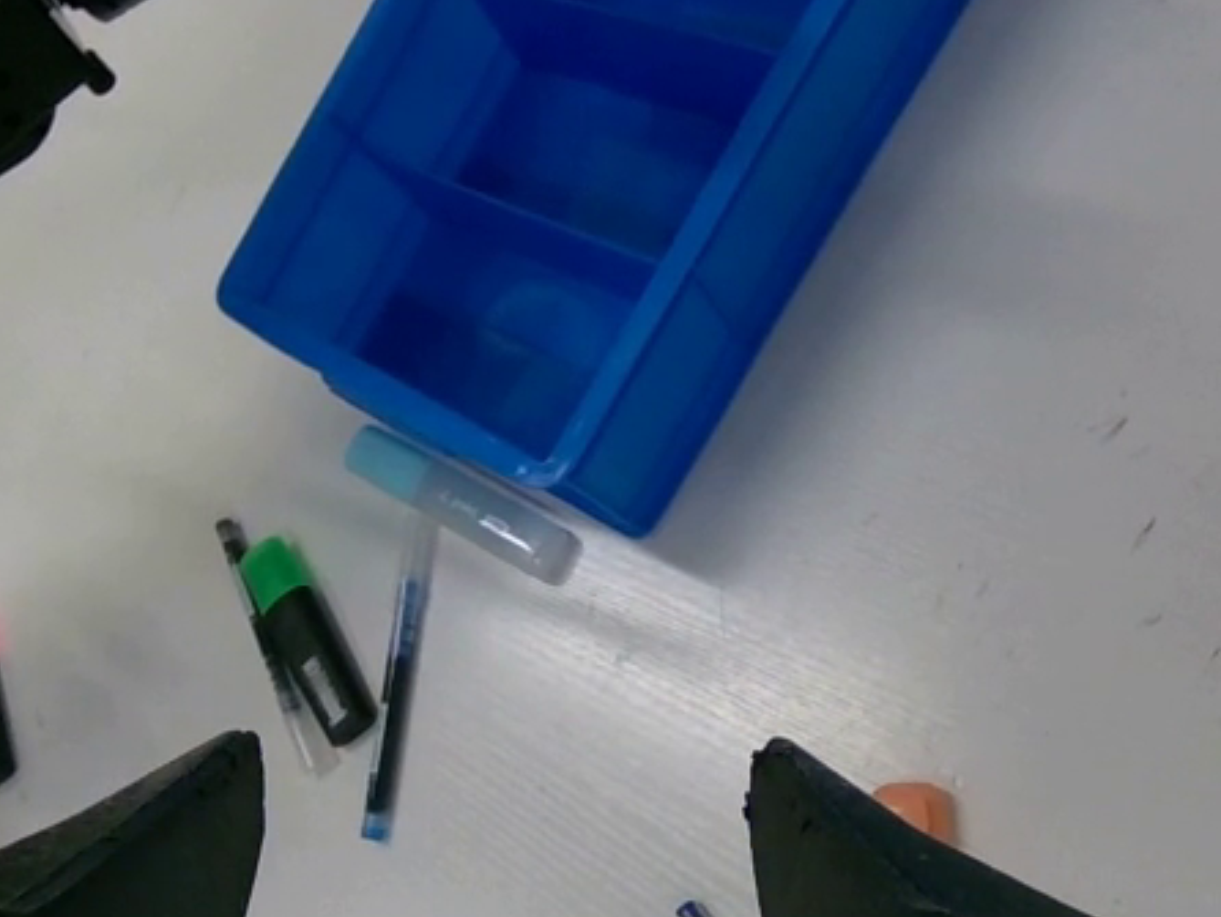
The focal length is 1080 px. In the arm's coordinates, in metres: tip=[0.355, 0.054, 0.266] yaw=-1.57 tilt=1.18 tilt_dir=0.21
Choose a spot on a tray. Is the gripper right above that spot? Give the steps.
Tray: at (603, 439)
Spot straight below the gripper: (866, 847)
Gap right in the picture ~ -0.065 m
Gap up in the picture ~ 0.134 m
Picture right, in the arm's axes = (cos(yaw), sin(yaw)) = (cos(-1.57), sin(-1.57)) = (0.001, -1.000)
Picture up, in the arm's axes = (-sin(yaw), cos(yaw)) = (1.000, 0.001)
Move = gap right * picture right + gap up * picture up = -0.065 * (0.001, -1.000) + 0.134 * (1.000, 0.001) = (0.134, 0.065) m
Target = tip + move = (0.355, 0.054) + (0.134, 0.065) = (0.489, 0.119) m
Length of the move = sqrt(0.134**2 + 0.065**2) = 0.149 m
Lined up (within 0.02 m)? 0.149 >= 0.02, so no
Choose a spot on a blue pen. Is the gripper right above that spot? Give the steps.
Blue pen: at (398, 685)
Spot straight below the gripper: (866, 847)
Gap right in the picture ~ -0.193 m
Gap up in the picture ~ 0.072 m
Picture right, in the arm's axes = (cos(yaw), sin(yaw)) = (cos(-1.57), sin(-1.57)) = (0.001, -1.000)
Picture up, in the arm's axes = (-sin(yaw), cos(yaw)) = (1.000, 0.001)
Move = gap right * picture right + gap up * picture up = -0.193 * (0.001, -1.000) + 0.072 * (1.000, 0.001) = (0.072, 0.193) m
Target = tip + move = (0.355, 0.054) + (0.072, 0.193) = (0.427, 0.247) m
Length of the move = sqrt(0.072**2 + 0.193**2) = 0.206 m
Lined up (within 0.02 m)? 0.206 >= 0.02, so no
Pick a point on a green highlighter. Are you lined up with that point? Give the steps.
Green highlighter: at (307, 639)
Spot straight below the gripper: (866, 847)
Gap right in the picture ~ -0.235 m
Gap up in the picture ~ 0.095 m
Picture right, in the arm's axes = (cos(yaw), sin(yaw)) = (cos(-1.57), sin(-1.57)) = (0.001, -1.000)
Picture up, in the arm's axes = (-sin(yaw), cos(yaw)) = (1.000, 0.001)
Move = gap right * picture right + gap up * picture up = -0.235 * (0.001, -1.000) + 0.095 * (1.000, 0.001) = (0.095, 0.235) m
Target = tip + move = (0.355, 0.054) + (0.095, 0.235) = (0.450, 0.289) m
Length of the move = sqrt(0.095**2 + 0.235**2) = 0.253 m
Lined up (within 0.02 m)? 0.253 >= 0.02, so no
